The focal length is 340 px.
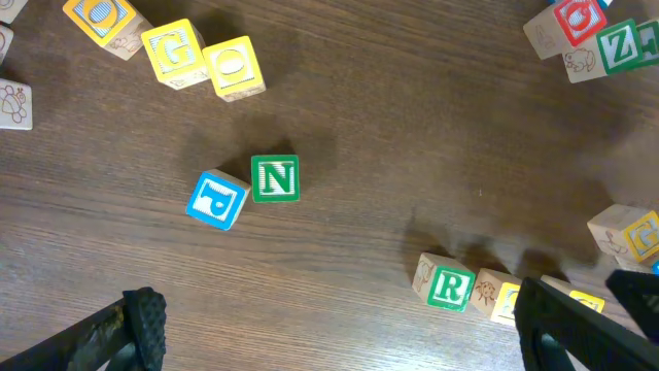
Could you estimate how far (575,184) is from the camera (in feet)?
0.889

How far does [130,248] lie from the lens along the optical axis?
0.242 m

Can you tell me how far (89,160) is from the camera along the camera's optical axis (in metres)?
0.233

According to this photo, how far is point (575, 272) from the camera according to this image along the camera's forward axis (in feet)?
0.916

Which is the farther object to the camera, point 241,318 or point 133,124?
point 241,318

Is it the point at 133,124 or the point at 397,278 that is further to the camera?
the point at 397,278

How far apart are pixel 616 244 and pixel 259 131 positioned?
28.8 cm

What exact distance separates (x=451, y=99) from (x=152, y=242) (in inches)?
9.72

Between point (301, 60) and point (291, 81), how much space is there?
0.055 feet

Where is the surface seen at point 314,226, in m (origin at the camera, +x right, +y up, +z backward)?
(-0.011, -0.030, -0.254)

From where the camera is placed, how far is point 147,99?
0.233m

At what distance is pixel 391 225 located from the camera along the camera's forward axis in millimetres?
259

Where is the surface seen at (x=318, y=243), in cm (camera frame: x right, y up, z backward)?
(-0.8, -4.4, -25.6)

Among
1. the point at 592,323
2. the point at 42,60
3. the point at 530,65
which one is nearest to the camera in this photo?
the point at 592,323

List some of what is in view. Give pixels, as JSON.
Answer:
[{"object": "yellow cube", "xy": [507, 302]}]

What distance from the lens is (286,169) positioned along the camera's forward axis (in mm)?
217

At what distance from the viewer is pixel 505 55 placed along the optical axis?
254 mm

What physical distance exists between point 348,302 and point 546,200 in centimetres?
18.0
